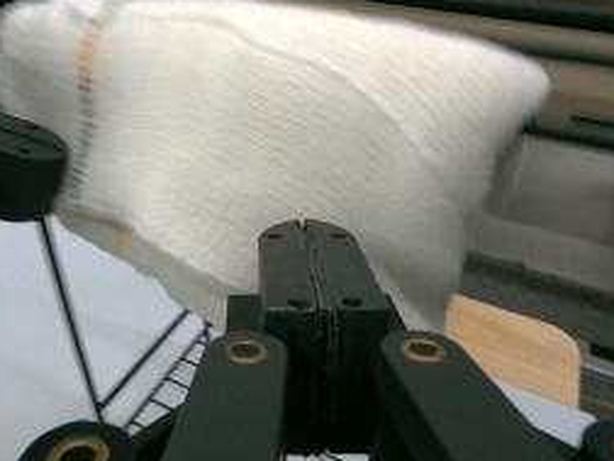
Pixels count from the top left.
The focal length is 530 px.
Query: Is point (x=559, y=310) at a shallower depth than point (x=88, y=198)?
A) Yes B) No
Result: B
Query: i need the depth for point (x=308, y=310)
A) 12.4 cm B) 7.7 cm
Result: B
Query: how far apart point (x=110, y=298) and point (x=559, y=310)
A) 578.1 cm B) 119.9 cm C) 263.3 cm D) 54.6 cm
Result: B
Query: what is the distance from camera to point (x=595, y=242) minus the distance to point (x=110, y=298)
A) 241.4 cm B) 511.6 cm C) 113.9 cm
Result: C
